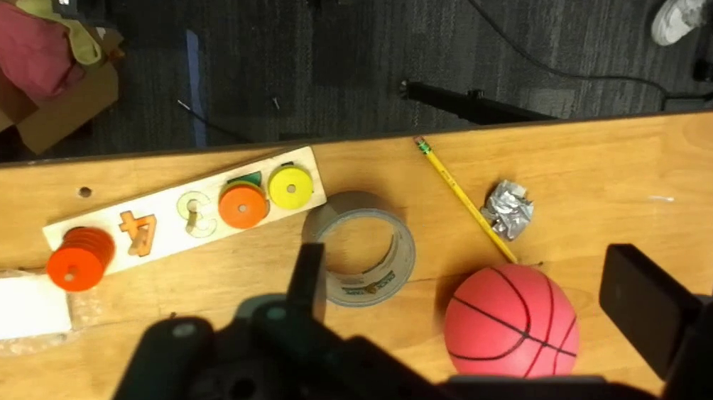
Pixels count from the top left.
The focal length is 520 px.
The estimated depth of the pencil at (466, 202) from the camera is 473 mm.
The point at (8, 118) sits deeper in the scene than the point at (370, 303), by 639 mm.
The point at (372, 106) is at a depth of 1485 mm.
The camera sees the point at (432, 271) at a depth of 500 mm.
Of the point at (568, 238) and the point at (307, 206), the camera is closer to the point at (307, 206).
